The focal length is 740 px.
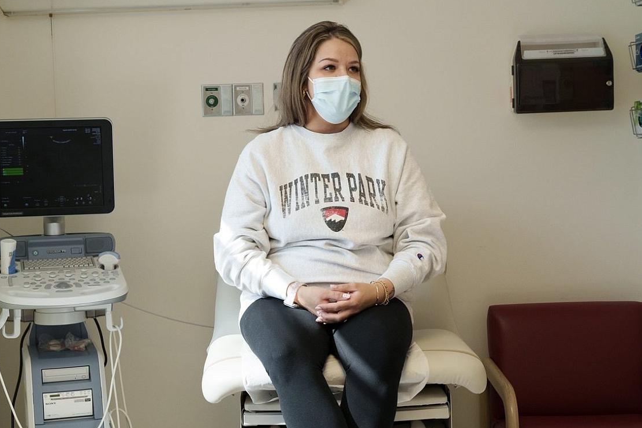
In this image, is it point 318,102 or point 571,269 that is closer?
point 318,102

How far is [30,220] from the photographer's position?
106 inches

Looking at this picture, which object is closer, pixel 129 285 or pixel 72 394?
pixel 72 394

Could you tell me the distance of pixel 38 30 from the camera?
8.61 ft

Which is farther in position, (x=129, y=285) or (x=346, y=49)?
(x=129, y=285)

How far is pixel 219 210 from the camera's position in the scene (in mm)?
2713

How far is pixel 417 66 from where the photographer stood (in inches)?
106

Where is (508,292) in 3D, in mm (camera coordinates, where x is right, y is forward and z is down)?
(696, 2767, 291)

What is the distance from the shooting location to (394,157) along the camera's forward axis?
2.18 m

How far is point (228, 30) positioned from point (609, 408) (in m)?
1.88

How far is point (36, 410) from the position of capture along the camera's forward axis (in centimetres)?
200

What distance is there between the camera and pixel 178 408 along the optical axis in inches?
109

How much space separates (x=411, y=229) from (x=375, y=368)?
1.63 ft

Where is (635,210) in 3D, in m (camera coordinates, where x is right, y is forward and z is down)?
(1.16, 2.76, -0.01)

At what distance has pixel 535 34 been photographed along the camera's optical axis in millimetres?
2677

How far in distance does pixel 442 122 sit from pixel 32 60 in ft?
4.87

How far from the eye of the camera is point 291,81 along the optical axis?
2.21 m

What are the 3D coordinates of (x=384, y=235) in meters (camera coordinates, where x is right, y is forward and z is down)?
(0.18, 2.13, 0.06)

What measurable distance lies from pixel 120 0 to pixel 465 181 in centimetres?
138

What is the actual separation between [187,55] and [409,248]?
1.14 metres

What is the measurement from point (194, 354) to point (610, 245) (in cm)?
160
